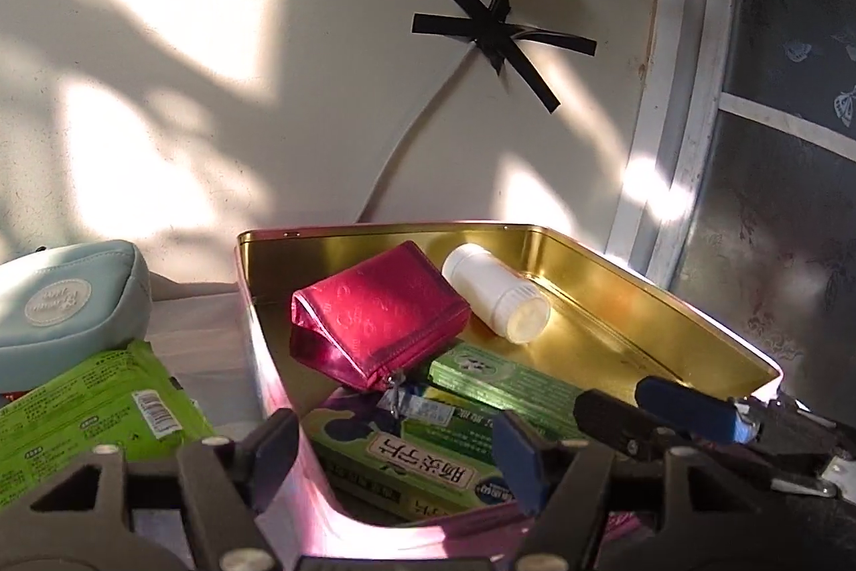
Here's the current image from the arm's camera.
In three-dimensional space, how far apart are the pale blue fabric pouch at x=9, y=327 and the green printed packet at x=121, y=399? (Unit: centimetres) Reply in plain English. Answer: The green printed packet at x=121, y=399 lies at a distance from the pale blue fabric pouch at x=9, y=327 of about 11.2 centimetres.
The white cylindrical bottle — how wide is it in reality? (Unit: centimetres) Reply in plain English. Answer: To grasp the white cylindrical bottle, the gripper must open about 4.7 centimetres.
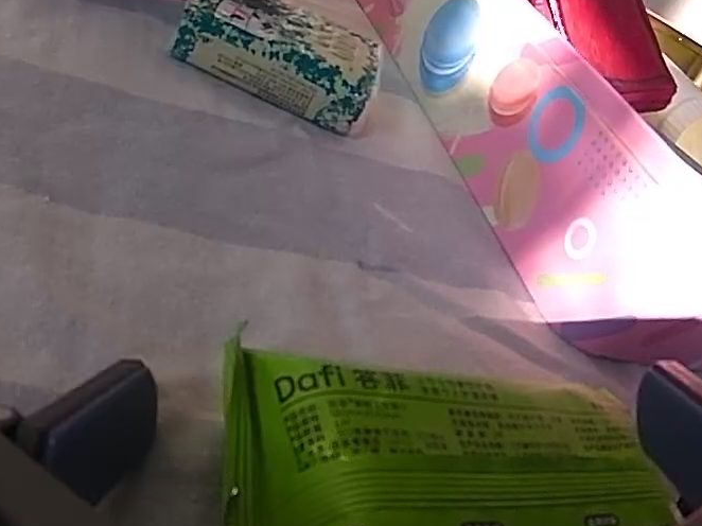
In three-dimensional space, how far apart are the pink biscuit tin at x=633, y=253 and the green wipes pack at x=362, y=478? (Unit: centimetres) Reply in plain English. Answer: The green wipes pack at x=362, y=478 lies at a distance from the pink biscuit tin at x=633, y=253 of about 13.8 centimetres.
